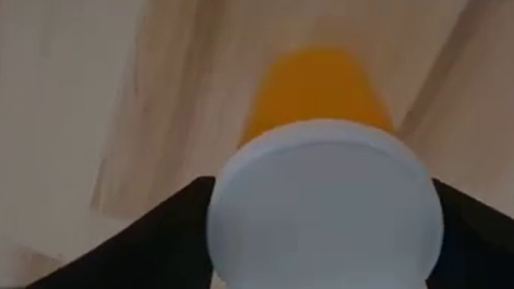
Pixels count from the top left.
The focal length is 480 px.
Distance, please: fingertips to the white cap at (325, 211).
about 0.025 m
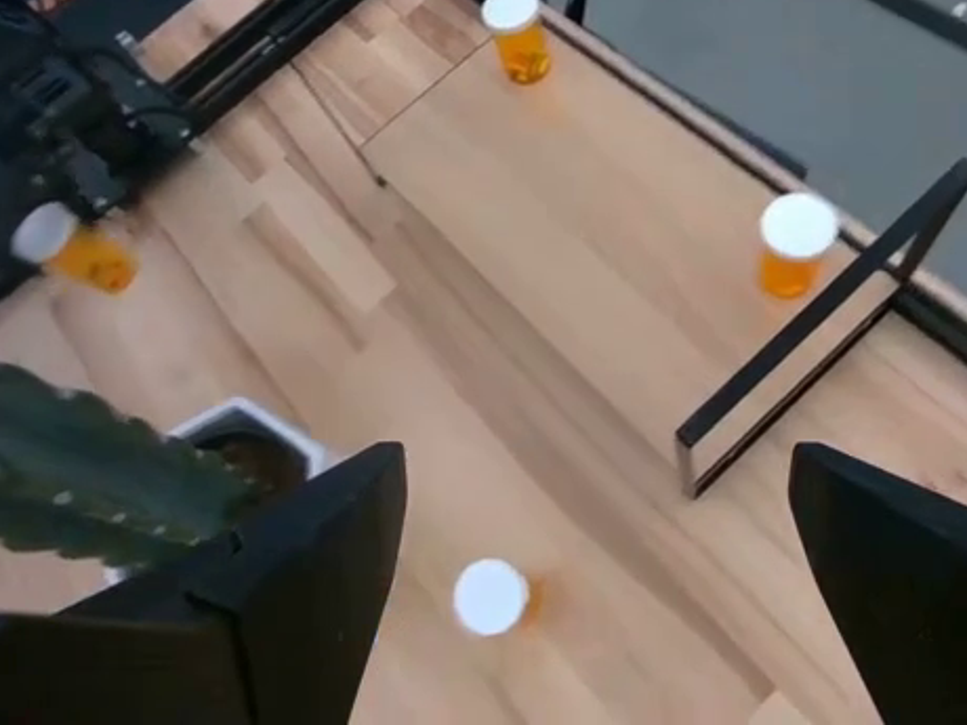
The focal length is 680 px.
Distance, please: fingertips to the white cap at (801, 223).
about 0.352 m
